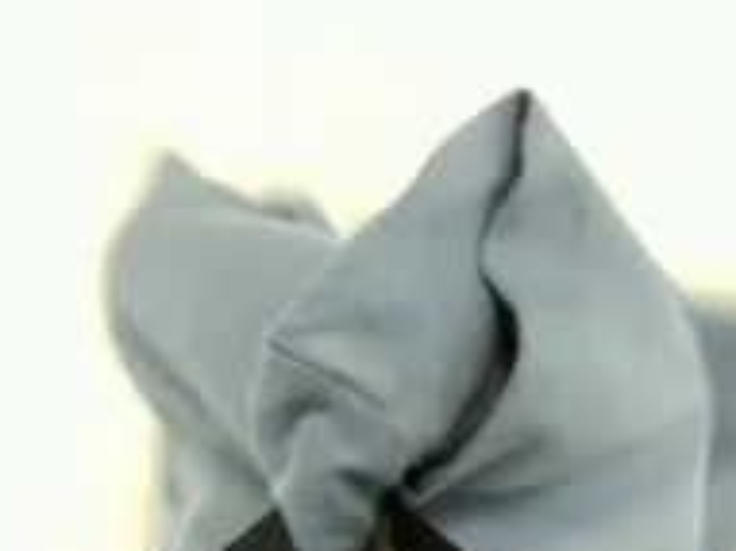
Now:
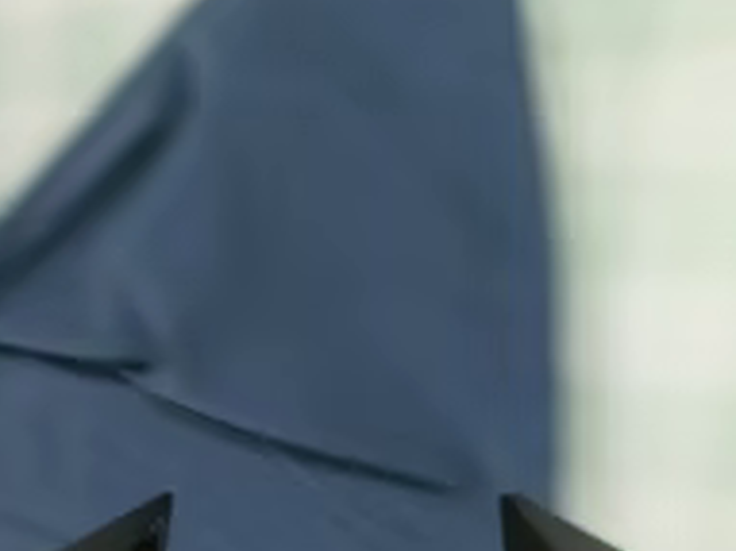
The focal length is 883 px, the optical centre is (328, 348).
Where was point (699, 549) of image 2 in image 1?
out of view
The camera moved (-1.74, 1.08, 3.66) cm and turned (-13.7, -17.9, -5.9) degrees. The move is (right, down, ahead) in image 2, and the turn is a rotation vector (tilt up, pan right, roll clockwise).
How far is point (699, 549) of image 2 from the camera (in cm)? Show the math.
In image 1: out of view, so can't triangulate
Estimated depth ≈ 32.0 cm
